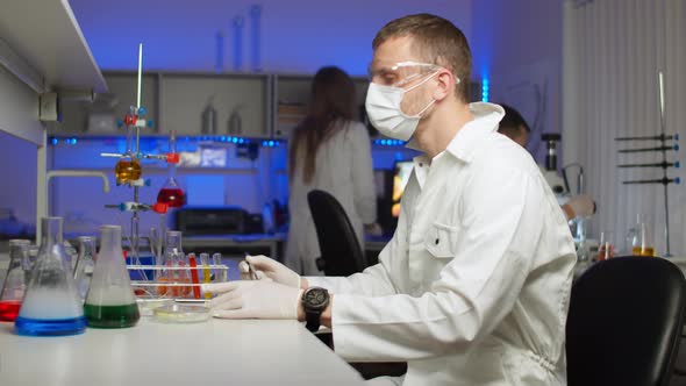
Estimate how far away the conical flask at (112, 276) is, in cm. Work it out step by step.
Edge pixels: (103, 225), (125, 327)
Physical size ≈ 16.5 cm
Size in the image = sqrt((125 - 103)^2 + (327 - 225)^2) = 104 px
Focal length ≈ 840 px
Depth = focal length * physical size / size in the image = 840 * 16.5 / 104 = 133.3 cm
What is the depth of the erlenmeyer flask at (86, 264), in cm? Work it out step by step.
Edge pixels: (88, 235), (81, 299)
Physical size ≈ 11.5 cm
Size in the image = sqrt((88 - 81)^2 + (299 - 235)^2) = 64 px
Depth = focal length * physical size / size in the image = 840 * 11.5 / 64 = 150.9 cm
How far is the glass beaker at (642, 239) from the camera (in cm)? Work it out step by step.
Edge pixels: (643, 222), (643, 256)
Physical size ≈ 13.4 cm
Size in the image = 256 - 222 = 34 px
Depth = focal length * physical size / size in the image = 840 * 13.4 / 34 = 331.1 cm
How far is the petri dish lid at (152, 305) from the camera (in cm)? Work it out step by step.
Edge pixels: (136, 302), (174, 301)
Physical size ≈ 6.9 cm
Size in the image = sqrt((174 - 136)^2 + (302 - 301)^2) = 38 px
Depth = focal length * physical size / size in the image = 840 * 6.9 / 38 = 152.5 cm
